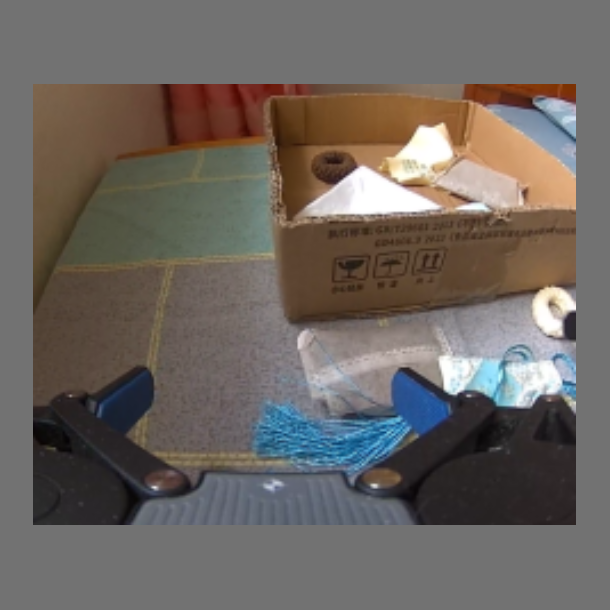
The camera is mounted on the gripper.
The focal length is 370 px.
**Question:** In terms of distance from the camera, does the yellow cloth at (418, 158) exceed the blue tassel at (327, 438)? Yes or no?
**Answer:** yes

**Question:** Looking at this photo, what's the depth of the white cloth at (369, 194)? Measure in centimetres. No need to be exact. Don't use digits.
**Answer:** twenty-nine centimetres

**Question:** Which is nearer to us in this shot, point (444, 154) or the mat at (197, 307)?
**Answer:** the mat at (197, 307)

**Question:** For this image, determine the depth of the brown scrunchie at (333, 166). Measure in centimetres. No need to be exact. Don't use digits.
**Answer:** thirty-two centimetres

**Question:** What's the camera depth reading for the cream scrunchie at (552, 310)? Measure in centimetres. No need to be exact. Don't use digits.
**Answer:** twenty-four centimetres

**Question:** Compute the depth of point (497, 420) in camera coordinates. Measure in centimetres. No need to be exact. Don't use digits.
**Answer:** nine centimetres

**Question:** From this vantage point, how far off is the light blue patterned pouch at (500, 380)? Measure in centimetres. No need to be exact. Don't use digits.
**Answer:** eighteen centimetres

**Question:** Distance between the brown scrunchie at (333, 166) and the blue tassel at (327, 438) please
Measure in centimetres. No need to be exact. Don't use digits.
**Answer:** twenty-four centimetres

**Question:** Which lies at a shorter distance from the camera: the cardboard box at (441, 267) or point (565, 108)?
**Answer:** the cardboard box at (441, 267)

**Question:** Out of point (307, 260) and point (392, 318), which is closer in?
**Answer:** point (307, 260)

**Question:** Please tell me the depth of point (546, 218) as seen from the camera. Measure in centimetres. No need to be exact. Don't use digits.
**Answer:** twenty centimetres

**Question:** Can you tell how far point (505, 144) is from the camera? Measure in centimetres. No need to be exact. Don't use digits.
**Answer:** thirty-three centimetres

